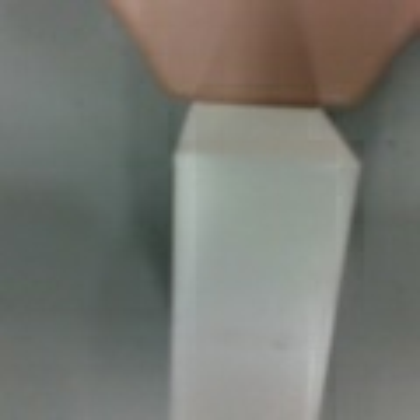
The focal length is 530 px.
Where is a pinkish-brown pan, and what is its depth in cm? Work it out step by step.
Pixel: (264, 47)
Endpoints: (145, 52), (393, 52)
Apparent span = 393 − 145 = 248 px
True span ≈ 3.4 cm
Distance from the camera = focal length × true span ÷ apparent span = 530 × 3.4 ÷ 248 = 7.3 cm
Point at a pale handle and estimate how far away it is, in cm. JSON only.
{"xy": [264, 264], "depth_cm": 5.9}
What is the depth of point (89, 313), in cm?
11.1
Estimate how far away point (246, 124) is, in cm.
6.8
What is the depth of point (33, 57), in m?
0.092
